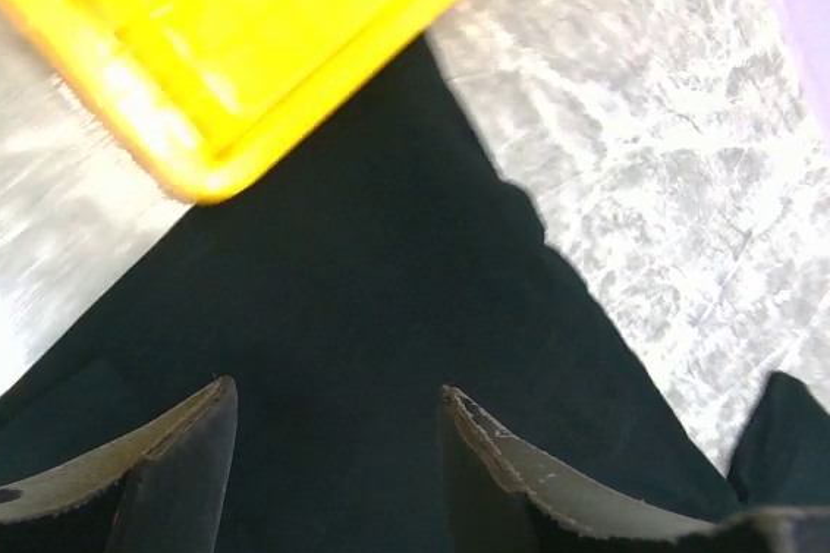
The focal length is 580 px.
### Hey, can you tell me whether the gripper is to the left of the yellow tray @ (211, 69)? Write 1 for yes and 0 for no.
0

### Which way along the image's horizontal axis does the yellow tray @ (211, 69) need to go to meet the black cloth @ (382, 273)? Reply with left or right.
right

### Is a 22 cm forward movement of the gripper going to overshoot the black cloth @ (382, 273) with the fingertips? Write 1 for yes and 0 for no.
1

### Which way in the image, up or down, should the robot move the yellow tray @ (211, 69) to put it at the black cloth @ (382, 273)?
down

